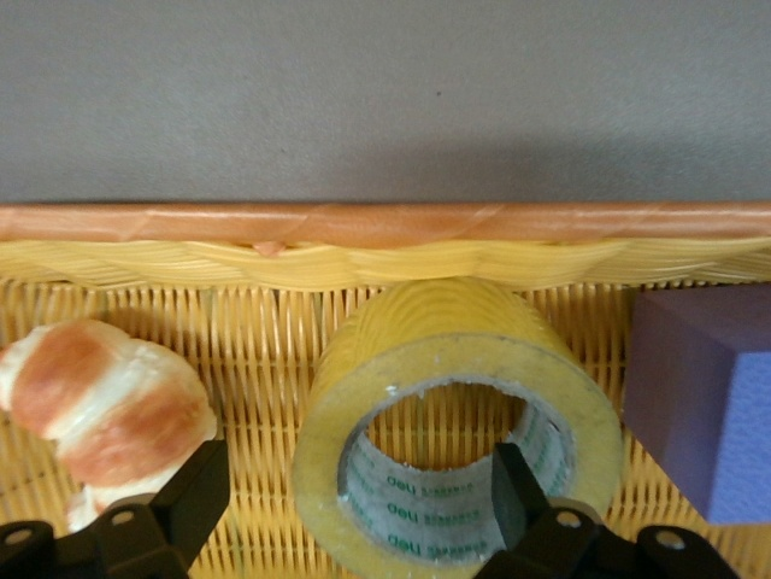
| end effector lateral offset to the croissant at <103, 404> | 8.9 centimetres left |
